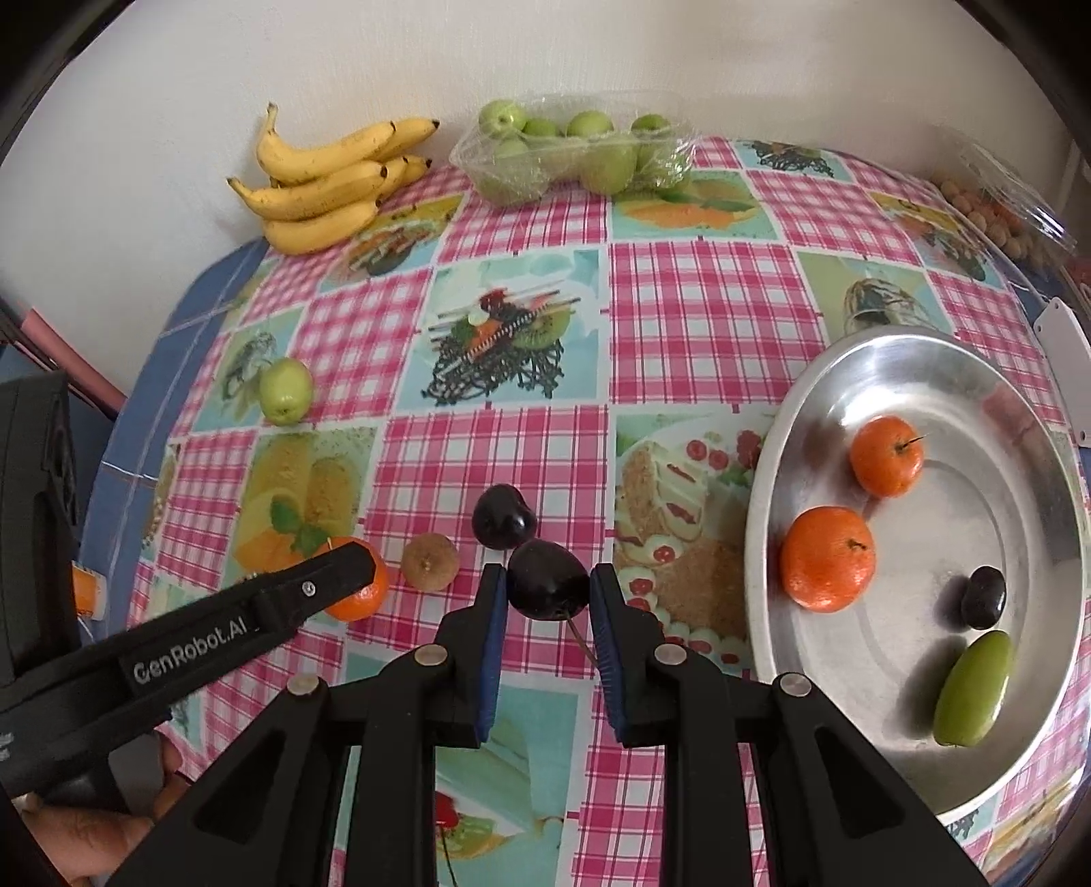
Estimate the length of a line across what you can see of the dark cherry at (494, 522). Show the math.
True size ≈ 2.6 cm
Opposite edges: (475, 536), (525, 502)
Size in the image = √((525 - 475)² + (536 - 502)²) = 60 px
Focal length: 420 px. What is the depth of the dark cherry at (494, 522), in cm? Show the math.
Distance = focal length × true size / size in the image = 420 × 2.6 / 60 = 18.2 cm
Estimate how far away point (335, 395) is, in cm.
24.9
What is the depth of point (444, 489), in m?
0.20
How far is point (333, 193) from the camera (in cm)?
29.6
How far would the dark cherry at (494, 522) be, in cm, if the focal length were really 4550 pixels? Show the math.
Distance = focal length × true size / size in the image = 4550 × 2.6 / 60 = 197.2 cm
